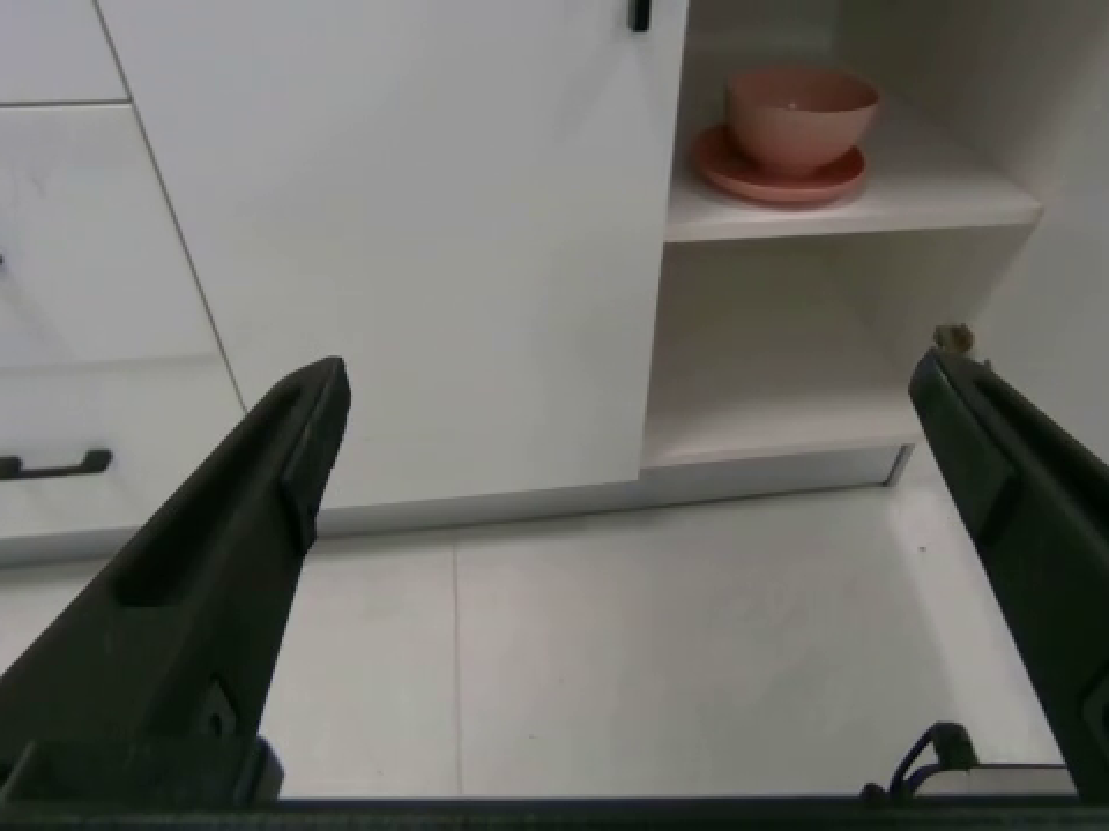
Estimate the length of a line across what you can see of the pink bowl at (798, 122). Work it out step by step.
True size ≈ 12.9 cm
Endpoints: (728, 122), (869, 122)
Size in pixels = 869 - 728 = 141 px
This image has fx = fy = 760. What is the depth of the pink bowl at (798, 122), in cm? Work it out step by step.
Distance from the camera = focal length * true size / size in pixels = 760 * 12.9 / 141 = 69.5 cm
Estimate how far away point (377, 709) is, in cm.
75.6
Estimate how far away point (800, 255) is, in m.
1.113
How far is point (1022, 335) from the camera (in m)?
0.765
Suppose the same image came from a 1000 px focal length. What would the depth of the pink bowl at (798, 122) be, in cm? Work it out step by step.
Distance from the camera = focal length * true size / size in pixels = 1000 * 12.9 / 141 = 91.5 cm
